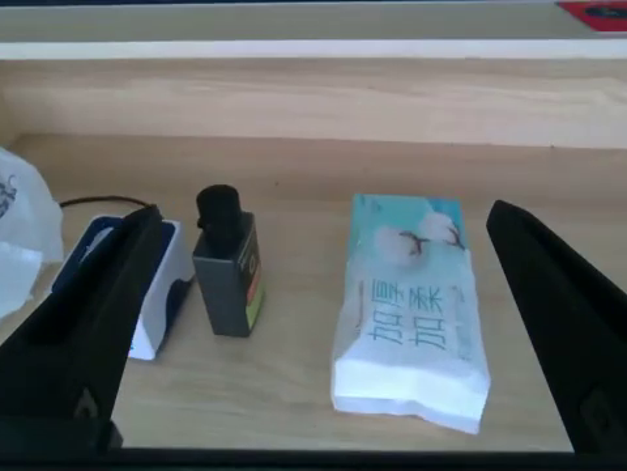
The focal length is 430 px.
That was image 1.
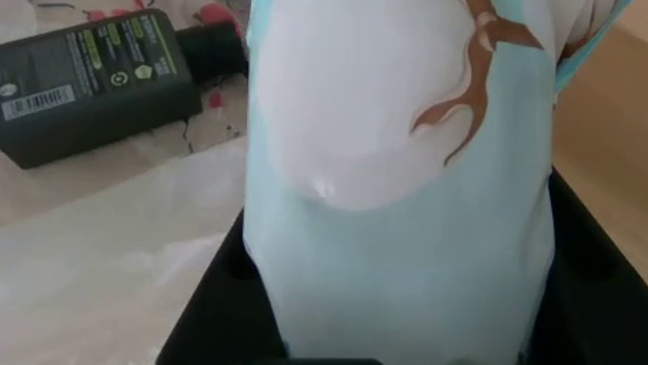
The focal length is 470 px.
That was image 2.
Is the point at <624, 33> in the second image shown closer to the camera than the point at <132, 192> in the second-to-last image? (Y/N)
Y

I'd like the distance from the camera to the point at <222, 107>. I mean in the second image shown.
29.2 cm

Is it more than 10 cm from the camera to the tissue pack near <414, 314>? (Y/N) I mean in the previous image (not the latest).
Y

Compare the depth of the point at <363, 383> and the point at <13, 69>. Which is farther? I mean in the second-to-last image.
the point at <13, 69>

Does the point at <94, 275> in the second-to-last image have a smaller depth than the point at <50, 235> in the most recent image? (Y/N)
Y

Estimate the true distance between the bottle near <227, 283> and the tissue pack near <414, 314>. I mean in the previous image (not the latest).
14.7 cm

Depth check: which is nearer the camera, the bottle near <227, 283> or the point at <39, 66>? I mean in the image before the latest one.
the bottle near <227, 283>

